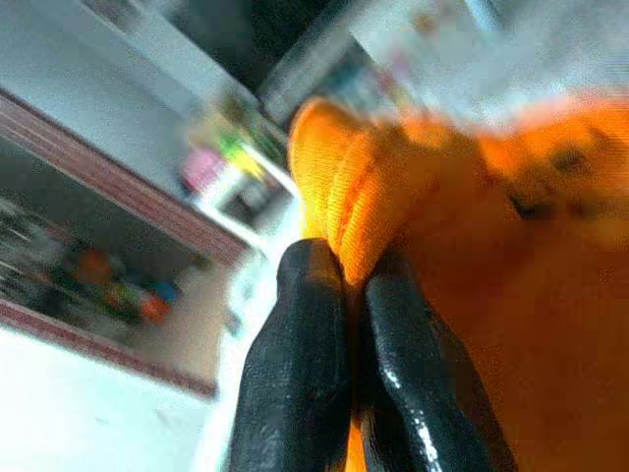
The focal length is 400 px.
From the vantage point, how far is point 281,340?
62 millimetres

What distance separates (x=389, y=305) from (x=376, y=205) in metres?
0.020

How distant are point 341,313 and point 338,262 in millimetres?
12

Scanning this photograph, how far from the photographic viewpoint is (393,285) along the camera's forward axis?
0.069 meters

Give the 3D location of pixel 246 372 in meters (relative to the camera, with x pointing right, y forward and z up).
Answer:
(-0.011, 0.063, -0.022)

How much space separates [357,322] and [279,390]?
2.1 centimetres

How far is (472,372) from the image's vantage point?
0.203ft

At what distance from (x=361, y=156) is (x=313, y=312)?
0.107 feet

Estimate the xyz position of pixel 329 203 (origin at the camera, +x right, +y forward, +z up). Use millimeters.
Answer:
(2, 80, 7)

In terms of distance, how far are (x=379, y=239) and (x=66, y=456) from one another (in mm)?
1192

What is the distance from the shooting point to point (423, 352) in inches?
2.38

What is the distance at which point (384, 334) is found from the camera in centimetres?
6.3

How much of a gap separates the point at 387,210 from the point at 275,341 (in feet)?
0.107

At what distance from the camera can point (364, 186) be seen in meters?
0.076

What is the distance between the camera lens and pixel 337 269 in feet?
0.243

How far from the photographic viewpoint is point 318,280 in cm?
6.9

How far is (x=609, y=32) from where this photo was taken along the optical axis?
0.977 meters

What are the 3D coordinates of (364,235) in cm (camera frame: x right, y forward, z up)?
(0.9, 7.5, 0.0)
